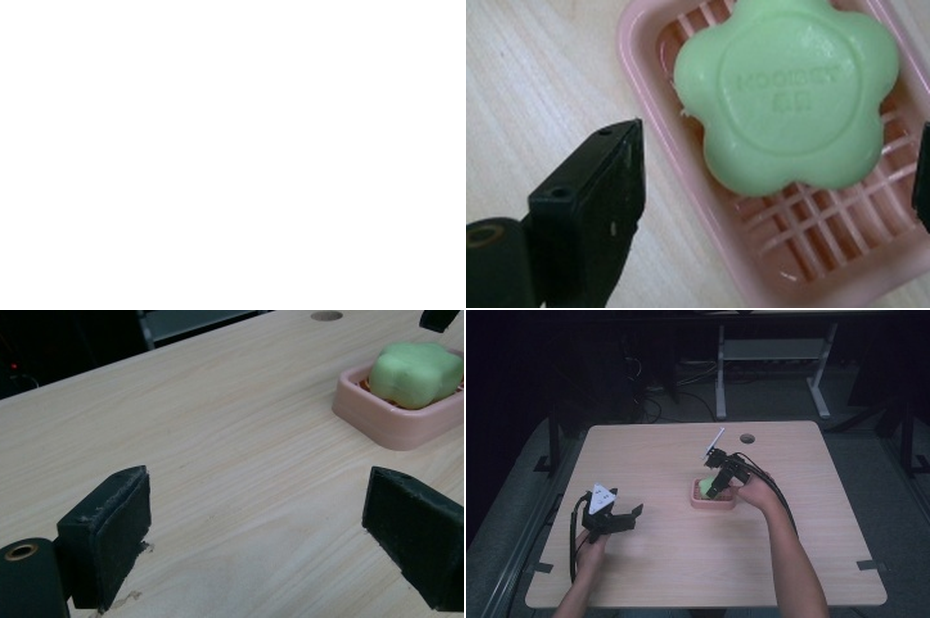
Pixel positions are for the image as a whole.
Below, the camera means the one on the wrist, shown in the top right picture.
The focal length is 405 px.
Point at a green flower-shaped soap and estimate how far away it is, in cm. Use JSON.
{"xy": [784, 84], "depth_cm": 10.8}
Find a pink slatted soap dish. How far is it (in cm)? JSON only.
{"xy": [652, 13], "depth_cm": 13.2}
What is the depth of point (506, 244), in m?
0.060
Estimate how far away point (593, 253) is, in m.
0.069
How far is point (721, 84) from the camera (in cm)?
10.9
